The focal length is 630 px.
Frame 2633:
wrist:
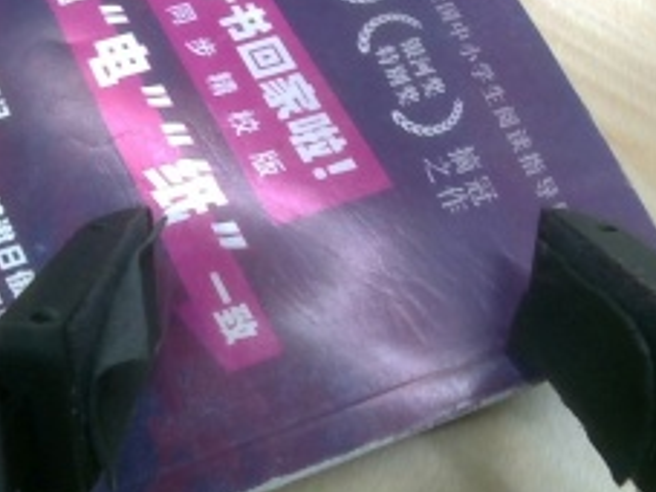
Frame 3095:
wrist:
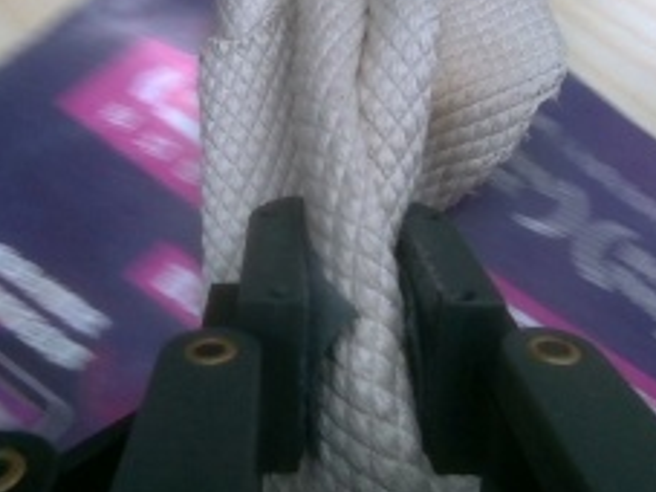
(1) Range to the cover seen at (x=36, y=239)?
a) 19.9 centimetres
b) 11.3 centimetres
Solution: b)
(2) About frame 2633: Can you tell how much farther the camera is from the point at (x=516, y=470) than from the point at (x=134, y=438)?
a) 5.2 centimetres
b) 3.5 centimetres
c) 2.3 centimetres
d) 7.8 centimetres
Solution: c)
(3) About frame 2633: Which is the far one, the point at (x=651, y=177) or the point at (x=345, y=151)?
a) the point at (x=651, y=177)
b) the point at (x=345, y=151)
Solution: a)
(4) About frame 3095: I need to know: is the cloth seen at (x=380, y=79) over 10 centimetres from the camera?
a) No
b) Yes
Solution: a)
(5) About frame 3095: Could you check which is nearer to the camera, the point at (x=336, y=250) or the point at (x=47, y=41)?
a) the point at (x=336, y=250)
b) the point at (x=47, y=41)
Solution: a)
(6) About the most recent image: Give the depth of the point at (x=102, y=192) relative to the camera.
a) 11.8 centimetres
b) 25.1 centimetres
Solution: a)
